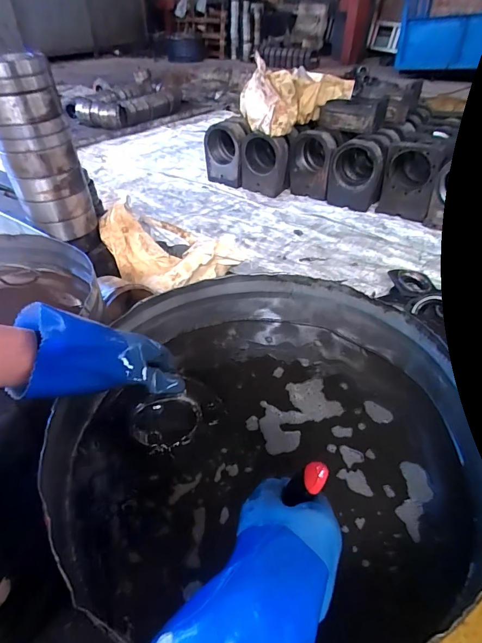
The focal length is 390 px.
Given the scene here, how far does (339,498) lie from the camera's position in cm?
49.1

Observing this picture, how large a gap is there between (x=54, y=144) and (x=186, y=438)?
31.52 inches

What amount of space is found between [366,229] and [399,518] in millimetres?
1147

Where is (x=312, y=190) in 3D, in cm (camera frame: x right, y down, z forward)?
(29.1, -53.2, 157.5)

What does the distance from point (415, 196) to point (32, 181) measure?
1245mm

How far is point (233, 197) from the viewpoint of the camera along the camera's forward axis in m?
1.610

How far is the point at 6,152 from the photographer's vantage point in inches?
36.23

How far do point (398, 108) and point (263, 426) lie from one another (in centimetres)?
152.0

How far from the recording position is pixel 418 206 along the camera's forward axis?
1430mm

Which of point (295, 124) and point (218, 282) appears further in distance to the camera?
point (295, 124)

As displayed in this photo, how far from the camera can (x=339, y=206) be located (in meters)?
1.560

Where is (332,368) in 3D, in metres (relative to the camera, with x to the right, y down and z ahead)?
(0.166, 0.086, 0.707)

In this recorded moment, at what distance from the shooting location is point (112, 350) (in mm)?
427

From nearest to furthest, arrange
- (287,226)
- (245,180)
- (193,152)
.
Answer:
(287,226)
(245,180)
(193,152)

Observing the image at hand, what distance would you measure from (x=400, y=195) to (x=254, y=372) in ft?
3.695

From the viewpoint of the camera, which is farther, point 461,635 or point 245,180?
point 245,180

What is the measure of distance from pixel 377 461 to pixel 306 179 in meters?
1.329

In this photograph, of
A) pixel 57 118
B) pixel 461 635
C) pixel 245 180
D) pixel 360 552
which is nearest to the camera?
pixel 360 552

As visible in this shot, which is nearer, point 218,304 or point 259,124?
point 218,304

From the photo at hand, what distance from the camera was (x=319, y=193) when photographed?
61.89 inches

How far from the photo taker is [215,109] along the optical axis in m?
2.311

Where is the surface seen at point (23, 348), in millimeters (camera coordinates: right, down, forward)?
(-207, 26, 369)

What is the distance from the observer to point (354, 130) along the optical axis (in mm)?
1440
